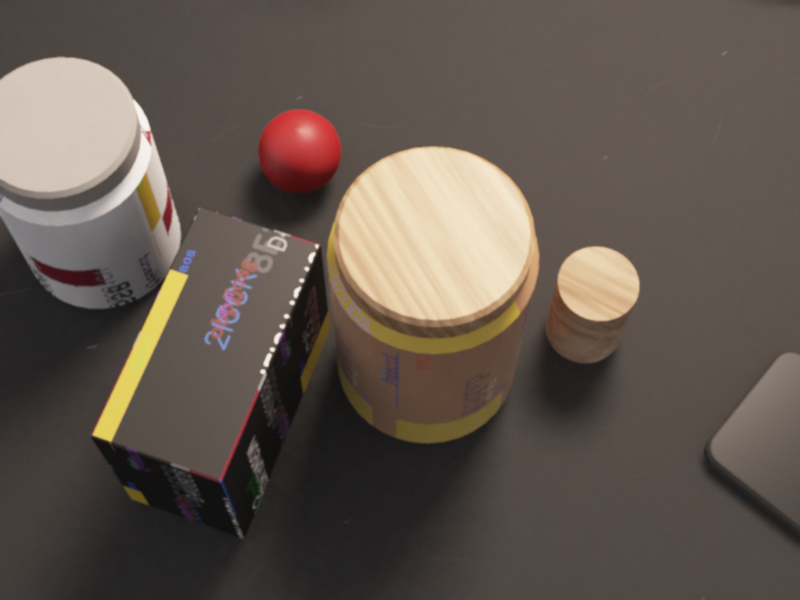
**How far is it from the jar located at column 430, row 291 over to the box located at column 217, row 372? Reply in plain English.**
roughly 9.4 centimeters

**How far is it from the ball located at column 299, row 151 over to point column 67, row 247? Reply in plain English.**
roughly 12.0 centimeters

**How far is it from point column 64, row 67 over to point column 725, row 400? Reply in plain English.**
roughly 32.7 centimeters

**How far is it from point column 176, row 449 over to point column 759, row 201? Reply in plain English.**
roughly 31.8 centimeters

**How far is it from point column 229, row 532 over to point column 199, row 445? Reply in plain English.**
roughly 8.7 centimeters

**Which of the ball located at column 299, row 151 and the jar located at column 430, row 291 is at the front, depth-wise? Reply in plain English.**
Looks like the jar.

